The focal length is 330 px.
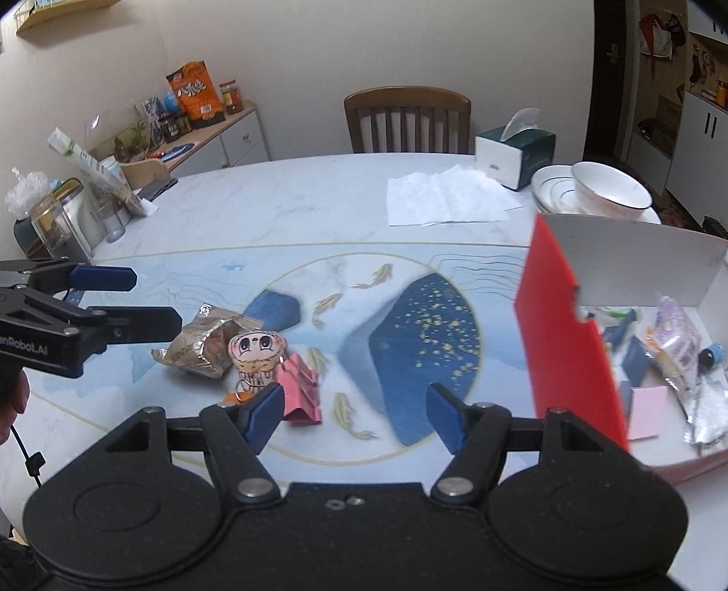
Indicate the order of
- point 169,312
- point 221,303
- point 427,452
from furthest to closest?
point 221,303, point 427,452, point 169,312

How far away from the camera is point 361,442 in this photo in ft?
0.808

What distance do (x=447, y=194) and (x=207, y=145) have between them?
784 mm

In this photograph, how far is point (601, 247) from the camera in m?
0.247

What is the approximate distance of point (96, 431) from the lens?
0.875 feet

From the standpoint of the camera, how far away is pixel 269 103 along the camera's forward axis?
111.4 cm

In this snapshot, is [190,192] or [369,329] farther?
[190,192]

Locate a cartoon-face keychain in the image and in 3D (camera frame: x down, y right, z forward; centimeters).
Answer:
[256,353], at (3.6, -8.5, 27.8)

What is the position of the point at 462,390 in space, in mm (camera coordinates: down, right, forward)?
(65, 87, 264)

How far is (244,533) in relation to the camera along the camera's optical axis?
0.044 meters

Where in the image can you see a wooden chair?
[407, 118]

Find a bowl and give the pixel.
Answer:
[605,191]

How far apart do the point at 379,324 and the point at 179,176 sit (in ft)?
2.524

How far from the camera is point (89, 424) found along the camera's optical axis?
0.273 metres

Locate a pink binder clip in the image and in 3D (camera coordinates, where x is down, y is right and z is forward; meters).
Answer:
(298,391), at (0.061, -0.043, 0.249)

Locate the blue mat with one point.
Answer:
[423,337]

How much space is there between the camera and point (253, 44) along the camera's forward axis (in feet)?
3.039

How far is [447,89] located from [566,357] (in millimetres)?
1081

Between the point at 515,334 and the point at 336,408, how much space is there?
0.177m

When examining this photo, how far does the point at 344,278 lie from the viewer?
376mm

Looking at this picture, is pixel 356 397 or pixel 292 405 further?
pixel 356 397

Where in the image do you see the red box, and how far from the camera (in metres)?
(569, 346), 0.187 metres

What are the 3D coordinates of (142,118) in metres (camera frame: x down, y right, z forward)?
(-0.661, -0.737, 0.855)
